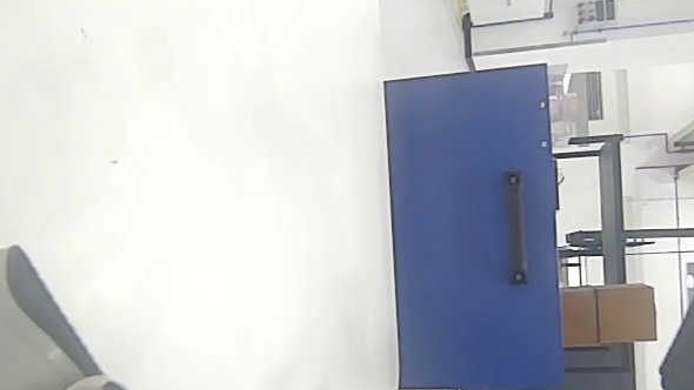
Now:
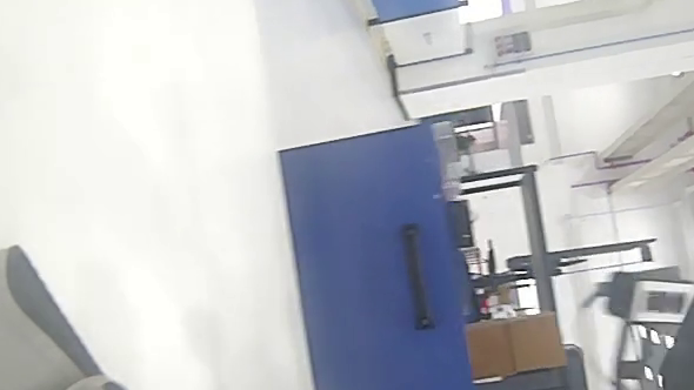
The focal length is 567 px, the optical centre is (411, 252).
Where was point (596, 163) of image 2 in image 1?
[666, 146]
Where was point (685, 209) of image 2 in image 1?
out of view
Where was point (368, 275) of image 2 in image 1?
[465, 222]
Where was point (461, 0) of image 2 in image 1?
out of view
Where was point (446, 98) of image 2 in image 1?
[518, 63]
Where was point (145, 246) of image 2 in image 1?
[268, 150]
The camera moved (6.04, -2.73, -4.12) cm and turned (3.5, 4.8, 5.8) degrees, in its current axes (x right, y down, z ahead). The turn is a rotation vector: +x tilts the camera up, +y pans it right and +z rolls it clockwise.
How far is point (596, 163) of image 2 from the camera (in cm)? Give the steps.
Same point in image 1: (666, 146)
Lens distortion: small
With the camera's turn undone = (666, 146) rotated by (-3.5, -4.8, -5.8) degrees = (599, 163)
Parallax in x = 599 − 596 = 3 px, too small to triangulate
Estimated depth ≈ 759.2 cm
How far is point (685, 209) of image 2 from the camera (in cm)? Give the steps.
Same point in image 1: out of view, so can't triangulate
Estimated depth ≈ 760.5 cm
